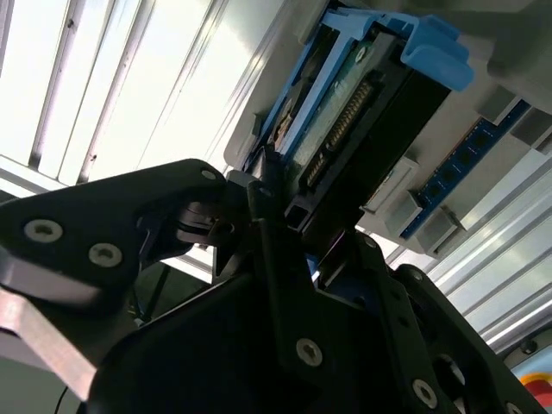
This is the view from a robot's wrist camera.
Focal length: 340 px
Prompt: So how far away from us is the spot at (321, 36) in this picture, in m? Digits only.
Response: 0.187

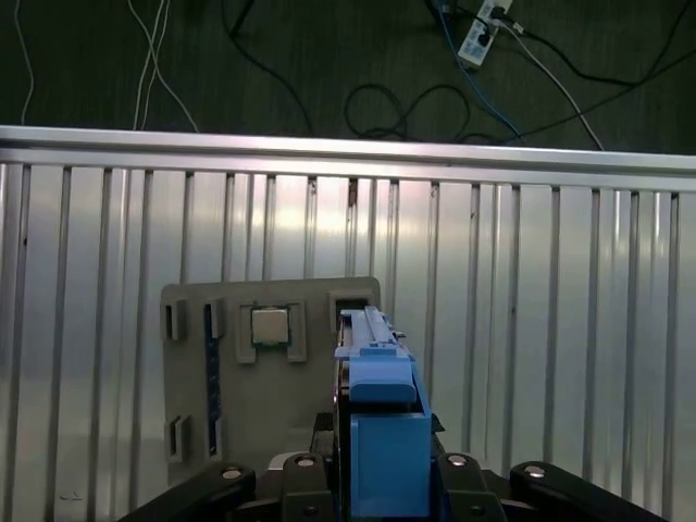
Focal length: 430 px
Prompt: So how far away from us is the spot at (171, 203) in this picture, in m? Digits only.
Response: 0.419

